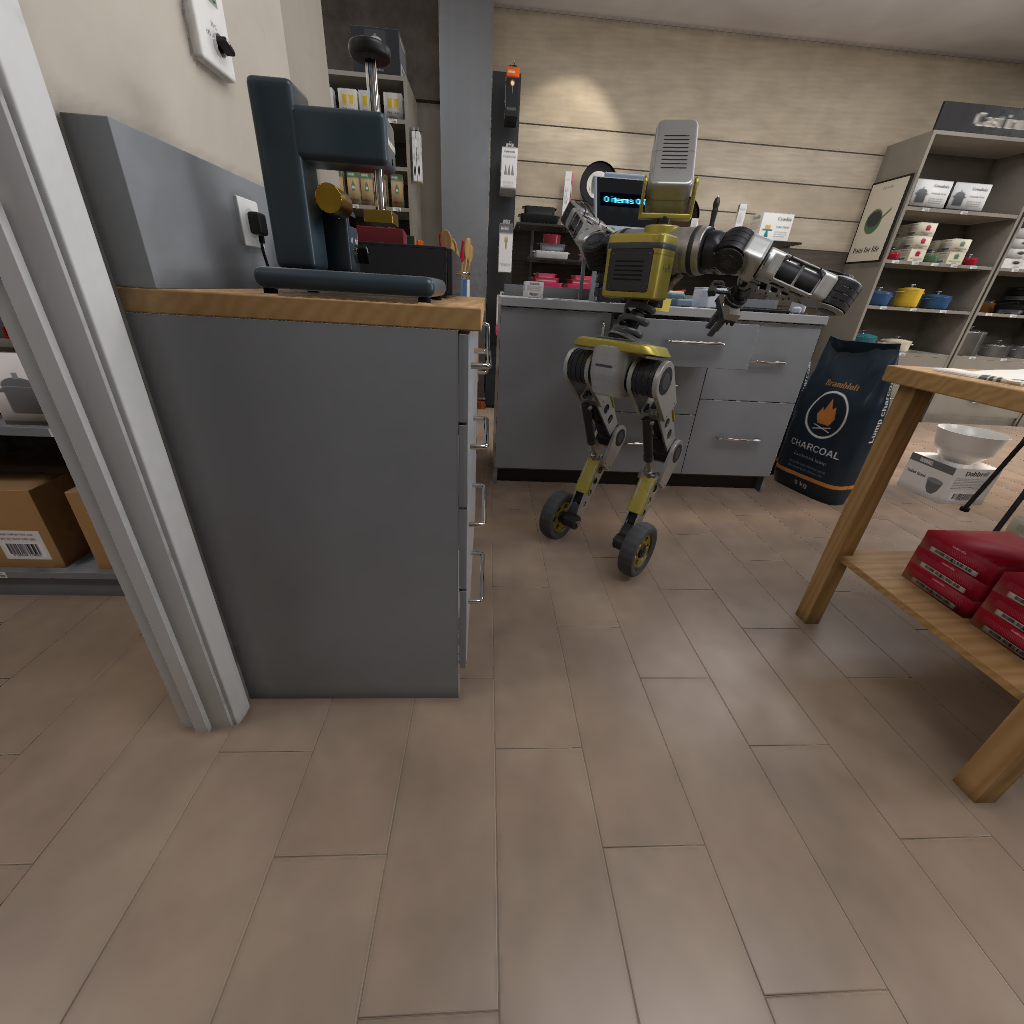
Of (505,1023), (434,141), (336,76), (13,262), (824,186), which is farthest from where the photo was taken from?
(824,186)

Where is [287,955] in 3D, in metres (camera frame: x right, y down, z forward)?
(-0.346, 0.683, 0.663)

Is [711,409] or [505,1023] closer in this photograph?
[505,1023]

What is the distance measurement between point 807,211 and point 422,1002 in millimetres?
5245

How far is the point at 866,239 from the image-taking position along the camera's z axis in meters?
3.67

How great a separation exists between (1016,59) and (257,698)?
249.81 inches

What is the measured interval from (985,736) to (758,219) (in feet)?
12.97

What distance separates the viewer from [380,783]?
0.90 meters

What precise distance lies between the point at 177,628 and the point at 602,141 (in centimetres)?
430.6

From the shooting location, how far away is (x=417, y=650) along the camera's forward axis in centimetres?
101.3

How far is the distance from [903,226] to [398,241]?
468.5 cm

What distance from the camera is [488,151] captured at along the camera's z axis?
3258 millimetres

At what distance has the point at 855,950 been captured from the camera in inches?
27.73

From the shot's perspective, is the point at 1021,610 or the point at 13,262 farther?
the point at 1021,610

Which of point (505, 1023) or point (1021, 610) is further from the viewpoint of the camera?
point (1021, 610)

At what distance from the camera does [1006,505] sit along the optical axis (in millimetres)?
2436

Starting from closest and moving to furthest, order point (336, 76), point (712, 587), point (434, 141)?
point (712, 587) → point (336, 76) → point (434, 141)

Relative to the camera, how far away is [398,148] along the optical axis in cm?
337.0

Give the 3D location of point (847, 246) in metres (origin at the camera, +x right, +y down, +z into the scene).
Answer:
(2.995, -2.370, 3.841)

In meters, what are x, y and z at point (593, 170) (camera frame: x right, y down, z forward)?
(0.652, -2.733, 3.444)

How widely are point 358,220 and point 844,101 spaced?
397.0 centimetres

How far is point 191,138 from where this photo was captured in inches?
31.71

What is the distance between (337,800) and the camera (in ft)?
2.83
